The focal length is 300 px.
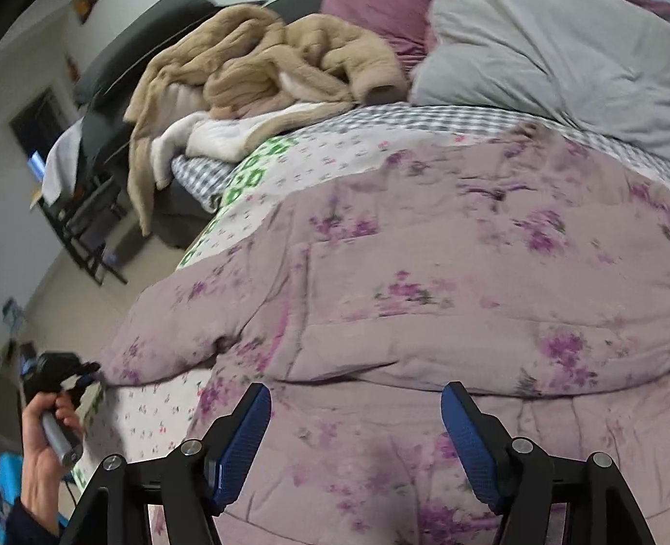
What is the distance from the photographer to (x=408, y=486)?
146mm

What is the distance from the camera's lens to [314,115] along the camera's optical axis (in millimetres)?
607

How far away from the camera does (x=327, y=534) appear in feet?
0.448

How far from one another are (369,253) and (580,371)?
8.04 inches

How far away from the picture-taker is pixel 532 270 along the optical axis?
203 mm

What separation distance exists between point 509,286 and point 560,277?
1.88 inches

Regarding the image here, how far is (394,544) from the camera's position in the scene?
123 millimetres

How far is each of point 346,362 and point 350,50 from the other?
677mm

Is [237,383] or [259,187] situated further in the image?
[259,187]

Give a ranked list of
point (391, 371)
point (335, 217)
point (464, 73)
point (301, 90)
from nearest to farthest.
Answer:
point (391, 371), point (335, 217), point (464, 73), point (301, 90)

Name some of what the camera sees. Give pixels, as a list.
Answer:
- grey pillow (574, 64)

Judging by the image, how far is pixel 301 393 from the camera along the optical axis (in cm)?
20.6

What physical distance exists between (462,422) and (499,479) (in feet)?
0.095

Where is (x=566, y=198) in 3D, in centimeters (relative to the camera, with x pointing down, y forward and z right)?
(-8.6, 23.7, 23.9)

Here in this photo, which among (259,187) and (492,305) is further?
(259,187)

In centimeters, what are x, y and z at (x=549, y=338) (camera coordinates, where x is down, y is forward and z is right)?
(4.3, 16.6, 15.0)

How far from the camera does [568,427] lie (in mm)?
132

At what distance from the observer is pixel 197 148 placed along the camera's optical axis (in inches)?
26.16
